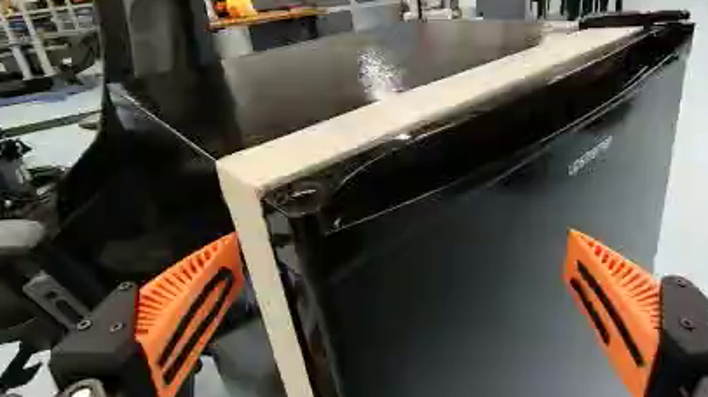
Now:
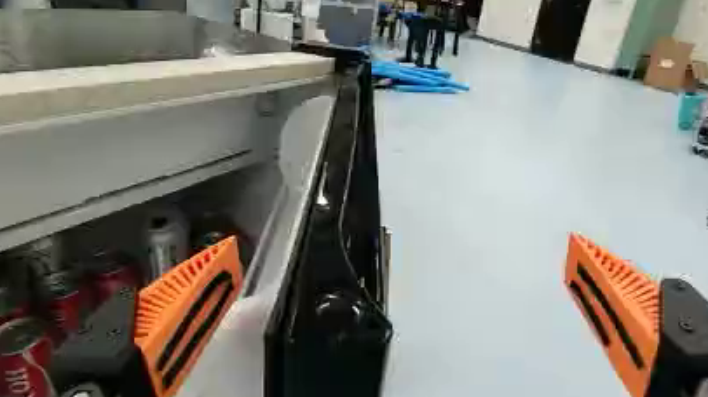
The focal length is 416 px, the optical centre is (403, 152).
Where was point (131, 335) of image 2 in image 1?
on the gripper
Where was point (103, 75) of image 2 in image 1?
[479, 85]
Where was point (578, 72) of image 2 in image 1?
out of view
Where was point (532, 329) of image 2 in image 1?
out of view
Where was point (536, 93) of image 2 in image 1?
out of view
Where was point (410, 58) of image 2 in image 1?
hidden
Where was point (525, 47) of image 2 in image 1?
out of view
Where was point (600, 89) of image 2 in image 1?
out of view
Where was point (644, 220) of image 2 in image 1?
out of view
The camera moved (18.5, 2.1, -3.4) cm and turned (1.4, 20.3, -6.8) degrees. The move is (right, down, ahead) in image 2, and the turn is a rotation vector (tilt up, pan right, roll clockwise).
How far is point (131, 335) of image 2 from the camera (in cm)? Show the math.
Match in image 1: it moves with the camera, so can't triangulate
Depth ≈ 11.6 cm
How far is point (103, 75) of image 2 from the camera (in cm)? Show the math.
Match in image 1: (479, 85)
Lens distortion: small
Corrected for the turn = (479, 85) rotated by (-1.4, -20.3, 6.8) degrees = (337, 96)
Parallax in x = 337 − 103 = 234 px
Pixels from centre = 337 − 403 = -66 px
Depth = (focal length × move right − pixels from centre × move ahead) ÷ parallax = (416 × 18.5 − (-66) × (-3.4)) ÷ 234 = (7696 − 224.4) ÷ 234 = 7471.6 ÷ 234 = 31.9 cm
